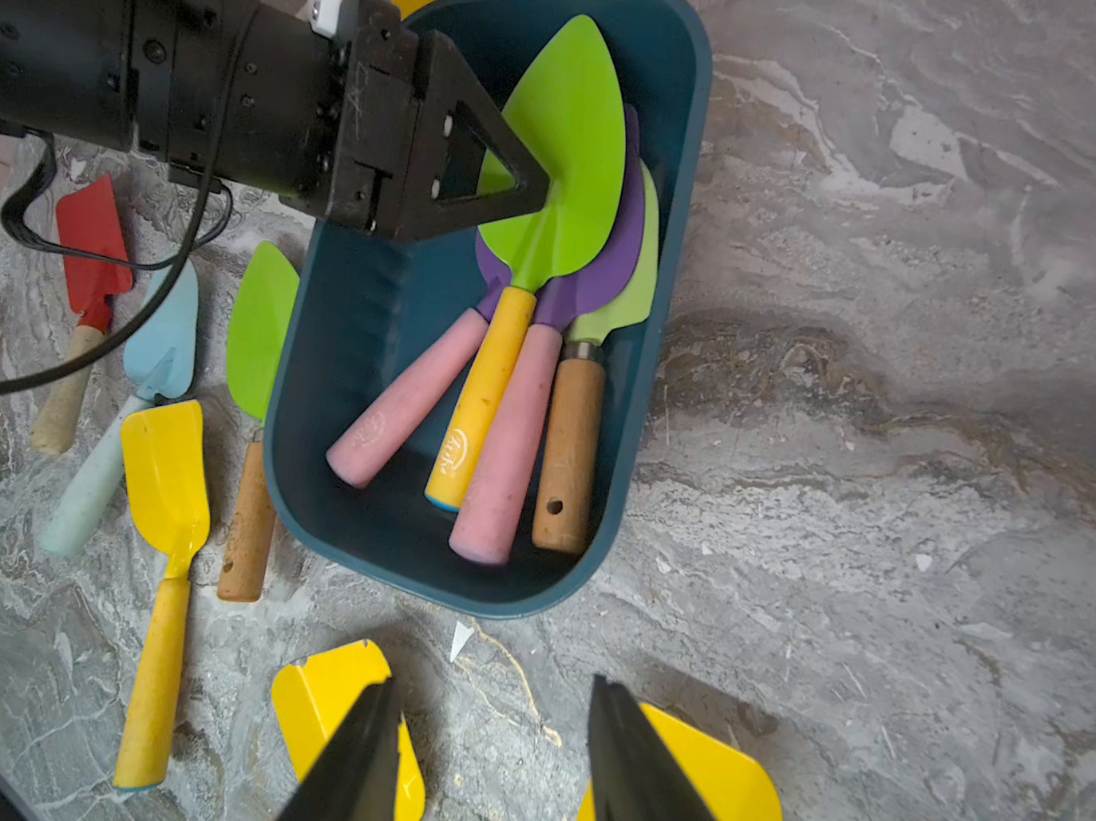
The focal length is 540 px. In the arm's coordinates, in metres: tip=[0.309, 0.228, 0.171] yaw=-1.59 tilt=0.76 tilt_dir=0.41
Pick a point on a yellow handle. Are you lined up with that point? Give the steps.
Yellow handle: pixel (490, 397)
Spot straight below the gripper: (632, 604)
Error right in the image ~ -0.056 m
Error up in the image ~ 0.085 m
Image right, in the arm's axes = (cos(yaw), sin(yaw)) = (cos(-1.59), sin(-1.59)) = (-0.019, -1.000)
Image up, in the arm's axes = (-sin(yaw), cos(yaw)) = (1.000, -0.019)
Move = error right * image right + error up * image up = -0.056 * (-0.019, -1.000) + 0.085 * (1.000, -0.019) = (0.086, 0.054) m
Goal = tip + move = (0.309, 0.228) + (0.086, 0.054) = (0.395, 0.282) m
Distance to move = sqrt(0.086**2 + 0.054**2) = 0.102 m
Lined up (within 0.02 m)? 0.102 >= 0.02, so no
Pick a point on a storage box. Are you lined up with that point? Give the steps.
Storage box: pixel (690, 140)
Spot straight below the gripper: (632, 604)
Error right in the image ~ 0.038 m
Error up in the image ~ 0.161 m
Image right, in the arm's axes = (cos(yaw), sin(yaw)) = (cos(-1.59), sin(-1.59)) = (-0.019, -1.000)
Image up, in the arm's axes = (-sin(yaw), cos(yaw)) = (1.000, -0.019)
Move = error right * image right + error up * image up = 0.038 * (-0.019, -1.000) + 0.161 * (1.000, -0.019) = (0.160, -0.041) m
Goal = tip + move = (0.309, 0.228) + (0.160, -0.041) = (0.469, 0.187) m
Distance to move = sqrt(0.160**2 + (-0.041)**2) = 0.165 m
Lined up (within 0.02 m)? 0.165 >= 0.02, so no
